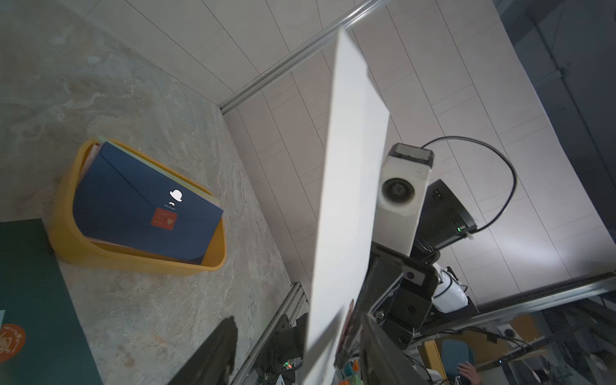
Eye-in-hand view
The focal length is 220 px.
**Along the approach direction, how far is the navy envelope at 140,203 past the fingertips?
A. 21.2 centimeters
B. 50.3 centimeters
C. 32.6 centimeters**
A.

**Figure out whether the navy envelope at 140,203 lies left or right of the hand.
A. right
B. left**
B.

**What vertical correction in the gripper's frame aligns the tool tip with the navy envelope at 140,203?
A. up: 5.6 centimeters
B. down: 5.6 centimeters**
B.

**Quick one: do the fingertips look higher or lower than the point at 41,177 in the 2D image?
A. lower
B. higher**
A.

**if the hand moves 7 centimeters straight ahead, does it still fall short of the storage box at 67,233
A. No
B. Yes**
B.

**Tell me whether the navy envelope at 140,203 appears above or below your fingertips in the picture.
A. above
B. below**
A.

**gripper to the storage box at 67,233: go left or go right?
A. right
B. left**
B.

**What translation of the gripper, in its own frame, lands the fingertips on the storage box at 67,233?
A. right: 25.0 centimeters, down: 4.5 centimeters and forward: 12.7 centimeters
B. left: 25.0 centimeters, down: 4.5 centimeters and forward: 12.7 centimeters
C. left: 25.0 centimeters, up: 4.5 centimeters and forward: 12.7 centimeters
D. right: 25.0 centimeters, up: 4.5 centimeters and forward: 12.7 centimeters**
B.

